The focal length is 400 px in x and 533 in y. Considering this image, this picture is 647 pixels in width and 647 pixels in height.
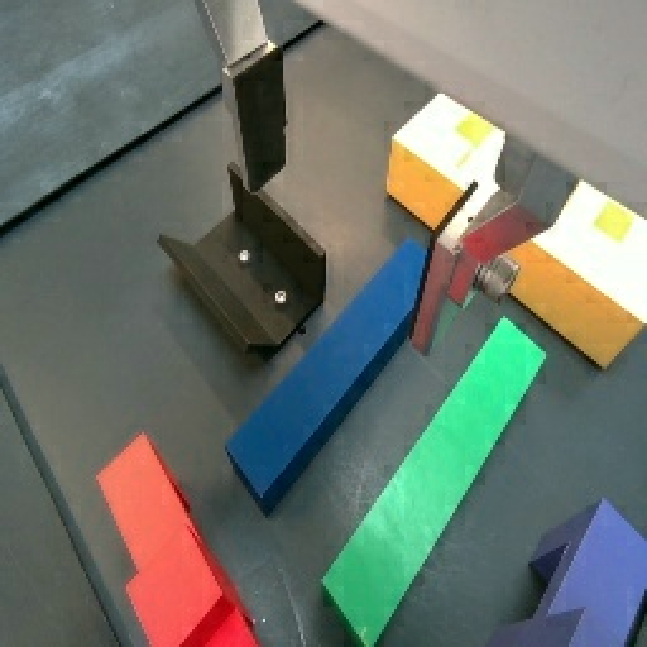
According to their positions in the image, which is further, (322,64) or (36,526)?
(322,64)

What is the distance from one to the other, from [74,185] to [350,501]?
37.9 cm

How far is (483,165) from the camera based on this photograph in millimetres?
357

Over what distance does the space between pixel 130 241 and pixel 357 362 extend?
249mm

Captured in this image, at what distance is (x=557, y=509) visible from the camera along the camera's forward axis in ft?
0.905

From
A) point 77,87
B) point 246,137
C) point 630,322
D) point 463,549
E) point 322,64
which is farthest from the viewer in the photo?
point 322,64

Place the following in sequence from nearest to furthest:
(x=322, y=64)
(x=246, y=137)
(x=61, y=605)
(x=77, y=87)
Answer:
1. (x=246, y=137)
2. (x=61, y=605)
3. (x=77, y=87)
4. (x=322, y=64)

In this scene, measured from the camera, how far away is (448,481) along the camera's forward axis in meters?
0.247

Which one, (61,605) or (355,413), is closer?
(61,605)

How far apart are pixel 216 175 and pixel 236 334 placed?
0.188 meters

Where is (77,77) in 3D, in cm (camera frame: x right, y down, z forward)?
(-25.2, -19.5, 41.2)

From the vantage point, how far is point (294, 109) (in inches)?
18.83

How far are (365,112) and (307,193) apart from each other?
12.8 centimetres

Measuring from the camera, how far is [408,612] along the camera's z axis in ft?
0.816

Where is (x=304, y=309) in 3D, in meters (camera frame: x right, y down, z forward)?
(-0.010, -0.009, 0.343)

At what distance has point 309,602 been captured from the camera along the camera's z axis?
0.824 feet

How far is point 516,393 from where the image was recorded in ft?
0.900

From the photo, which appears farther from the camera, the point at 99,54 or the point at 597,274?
the point at 99,54

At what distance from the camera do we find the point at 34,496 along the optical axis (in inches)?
10.41

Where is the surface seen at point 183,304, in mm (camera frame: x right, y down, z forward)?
(-119, -13, 352)

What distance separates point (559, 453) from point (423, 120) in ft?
0.820

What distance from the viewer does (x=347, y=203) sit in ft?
1.337

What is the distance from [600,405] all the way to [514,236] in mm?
281
